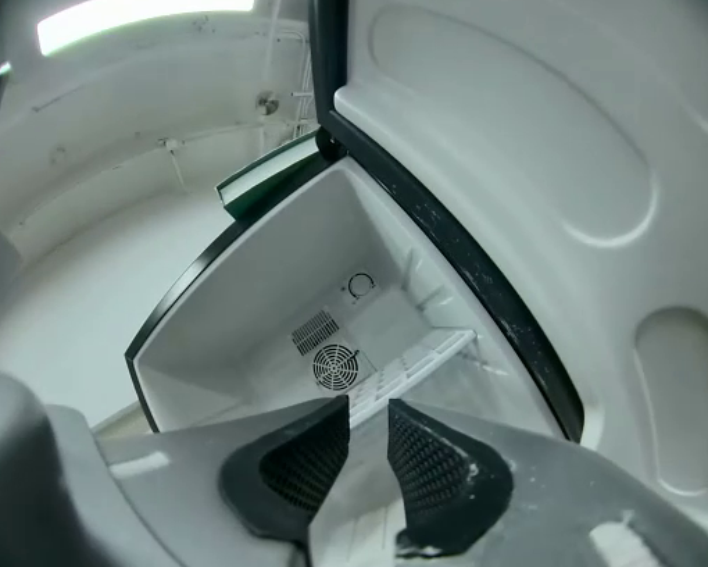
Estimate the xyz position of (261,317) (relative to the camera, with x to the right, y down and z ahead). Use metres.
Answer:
(-0.148, 0.053, 0.319)

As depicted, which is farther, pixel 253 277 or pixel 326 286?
pixel 326 286

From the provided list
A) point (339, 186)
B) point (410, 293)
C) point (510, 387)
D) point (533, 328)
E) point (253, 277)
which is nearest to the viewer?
point (533, 328)

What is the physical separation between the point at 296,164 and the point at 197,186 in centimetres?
189.5

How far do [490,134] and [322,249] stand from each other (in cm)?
23.2

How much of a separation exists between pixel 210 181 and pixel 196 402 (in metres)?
1.905

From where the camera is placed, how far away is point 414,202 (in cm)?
11.5

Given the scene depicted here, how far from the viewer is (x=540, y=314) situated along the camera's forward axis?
2.70 inches

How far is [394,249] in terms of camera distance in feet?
0.726

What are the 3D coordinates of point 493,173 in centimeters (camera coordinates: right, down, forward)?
(5.2, -4.3, 6.6)

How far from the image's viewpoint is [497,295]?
94 mm

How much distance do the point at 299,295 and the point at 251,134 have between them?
73.42 inches

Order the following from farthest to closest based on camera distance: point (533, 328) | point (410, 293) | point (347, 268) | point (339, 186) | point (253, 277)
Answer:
point (347, 268) > point (410, 293) > point (253, 277) > point (339, 186) > point (533, 328)

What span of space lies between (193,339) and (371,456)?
342mm

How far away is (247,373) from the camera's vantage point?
0.370 metres

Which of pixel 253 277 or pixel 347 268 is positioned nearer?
pixel 253 277

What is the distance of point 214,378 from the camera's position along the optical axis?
0.993 feet

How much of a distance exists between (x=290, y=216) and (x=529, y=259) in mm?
195

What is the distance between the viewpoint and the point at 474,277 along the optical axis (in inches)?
4.13

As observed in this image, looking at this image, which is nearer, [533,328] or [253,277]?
[533,328]

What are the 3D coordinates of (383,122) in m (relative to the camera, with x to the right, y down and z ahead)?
(0.014, -0.081, 0.092)

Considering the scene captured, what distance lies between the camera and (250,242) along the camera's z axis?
19.6 cm

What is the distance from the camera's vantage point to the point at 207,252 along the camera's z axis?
0.197 metres
